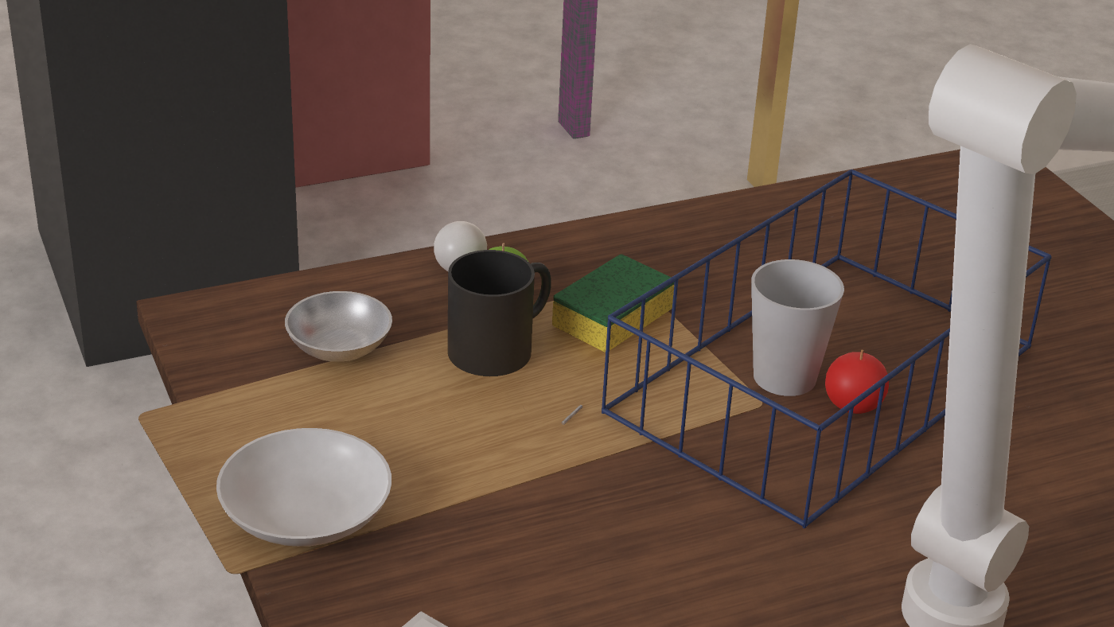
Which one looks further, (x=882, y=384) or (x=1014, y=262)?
(x=882, y=384)

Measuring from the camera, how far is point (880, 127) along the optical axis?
4.112m

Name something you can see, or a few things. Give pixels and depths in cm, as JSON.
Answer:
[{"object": "cup", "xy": [792, 329], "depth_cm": 171.1}, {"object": "ball", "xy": [457, 242], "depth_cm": 188.9}]

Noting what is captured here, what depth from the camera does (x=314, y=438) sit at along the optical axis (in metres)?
1.636

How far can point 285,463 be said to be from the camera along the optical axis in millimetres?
1628

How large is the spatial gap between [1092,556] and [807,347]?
325 millimetres

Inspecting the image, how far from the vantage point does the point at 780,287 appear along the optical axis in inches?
69.97

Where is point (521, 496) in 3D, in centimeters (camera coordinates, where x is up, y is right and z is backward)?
(-16.5, -3.2, -162.5)

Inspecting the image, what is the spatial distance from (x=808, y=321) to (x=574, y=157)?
89.37 inches

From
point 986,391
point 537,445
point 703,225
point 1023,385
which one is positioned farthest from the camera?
point 703,225

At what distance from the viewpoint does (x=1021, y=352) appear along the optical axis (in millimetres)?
1837

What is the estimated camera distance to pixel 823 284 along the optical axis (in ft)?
5.781

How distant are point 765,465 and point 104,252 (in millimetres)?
1805

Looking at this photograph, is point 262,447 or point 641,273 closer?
point 262,447

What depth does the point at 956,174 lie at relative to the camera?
215.3 cm

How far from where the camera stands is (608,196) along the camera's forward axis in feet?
12.483

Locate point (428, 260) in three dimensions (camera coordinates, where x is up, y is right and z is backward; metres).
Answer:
(0.057, -0.139, -1.946)

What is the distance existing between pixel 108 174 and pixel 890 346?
1.638 m
